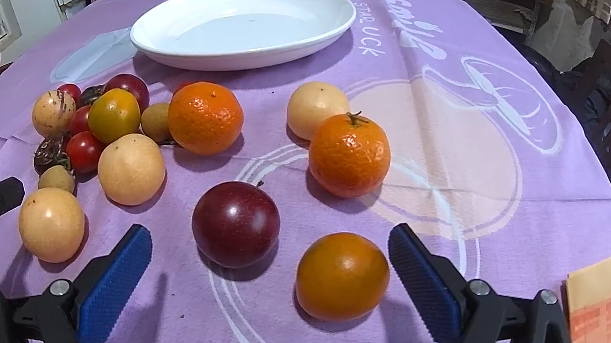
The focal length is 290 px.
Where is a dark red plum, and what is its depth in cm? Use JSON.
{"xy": [235, 224], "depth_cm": 11.7}
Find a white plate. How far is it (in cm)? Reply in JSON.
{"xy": [243, 31], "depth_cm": 31.4}
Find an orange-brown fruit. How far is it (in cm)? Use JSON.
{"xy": [342, 276], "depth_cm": 9.8}
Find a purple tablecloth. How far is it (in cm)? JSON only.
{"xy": [438, 129], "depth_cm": 19.3}
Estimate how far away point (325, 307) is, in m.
0.098
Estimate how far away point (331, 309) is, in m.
0.097
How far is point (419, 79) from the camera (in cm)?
23.5
